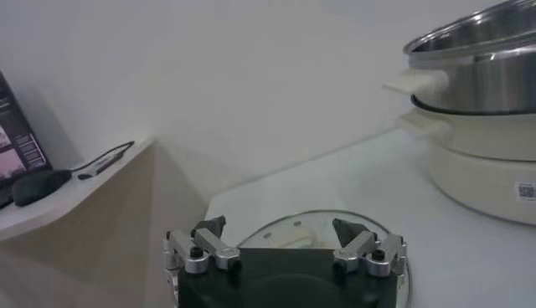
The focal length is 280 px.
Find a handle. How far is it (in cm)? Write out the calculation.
Pixel: (420, 83)
Opposite edges: (391, 81), (448, 84)
Apparent size = sqrt((448 - 391)^2 + (84 - 81)^2) = 57 px
True size: about 6.7 cm
Distance = focal length * true size / apparent size = 280 * 6.7 / 57 = 32.9 cm
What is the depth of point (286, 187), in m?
0.627
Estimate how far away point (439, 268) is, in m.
0.319
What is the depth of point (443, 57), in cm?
29.7
